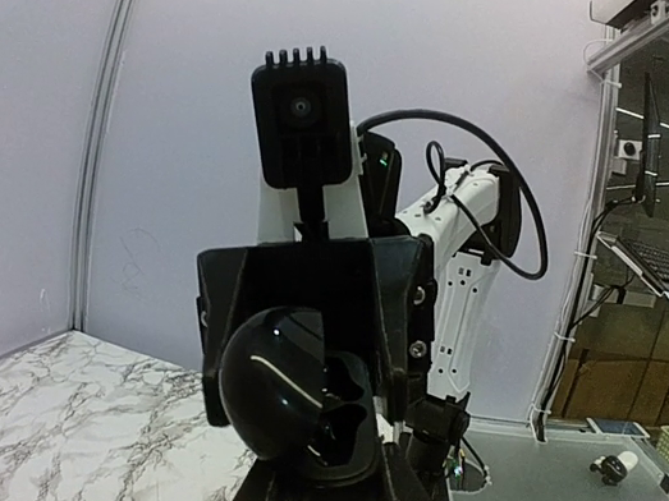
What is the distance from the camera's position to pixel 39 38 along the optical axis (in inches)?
23.40

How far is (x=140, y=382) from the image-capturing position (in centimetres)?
69.2

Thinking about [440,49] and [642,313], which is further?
[642,313]

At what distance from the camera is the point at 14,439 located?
0.433 meters

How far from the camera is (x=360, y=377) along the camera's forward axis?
0.331 feet

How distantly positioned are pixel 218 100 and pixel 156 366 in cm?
53.5

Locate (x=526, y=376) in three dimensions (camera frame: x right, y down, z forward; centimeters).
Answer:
(37.3, 24.6, 76.2)

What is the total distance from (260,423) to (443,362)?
48.8cm

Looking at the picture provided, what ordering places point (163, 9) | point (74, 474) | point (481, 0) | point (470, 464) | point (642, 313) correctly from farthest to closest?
point (642, 313)
point (163, 9)
point (481, 0)
point (470, 464)
point (74, 474)

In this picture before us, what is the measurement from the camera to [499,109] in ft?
2.351

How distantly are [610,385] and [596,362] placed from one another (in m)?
0.218

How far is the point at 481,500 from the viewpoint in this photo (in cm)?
52.5

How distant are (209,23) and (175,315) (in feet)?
2.001

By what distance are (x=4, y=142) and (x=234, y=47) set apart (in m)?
0.476

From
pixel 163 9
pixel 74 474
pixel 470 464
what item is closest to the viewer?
pixel 74 474

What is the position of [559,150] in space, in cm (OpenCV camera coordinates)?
(41.5, -18.2, 70.8)

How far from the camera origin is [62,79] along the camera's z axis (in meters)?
0.690

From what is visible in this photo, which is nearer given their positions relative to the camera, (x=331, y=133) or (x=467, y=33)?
(x=331, y=133)

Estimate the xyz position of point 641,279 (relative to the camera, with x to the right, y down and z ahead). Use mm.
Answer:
(511, 51, 594)

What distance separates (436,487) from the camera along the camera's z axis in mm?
540

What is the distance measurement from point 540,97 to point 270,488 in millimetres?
810

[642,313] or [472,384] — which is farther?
[642,313]

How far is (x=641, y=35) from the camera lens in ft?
1.577
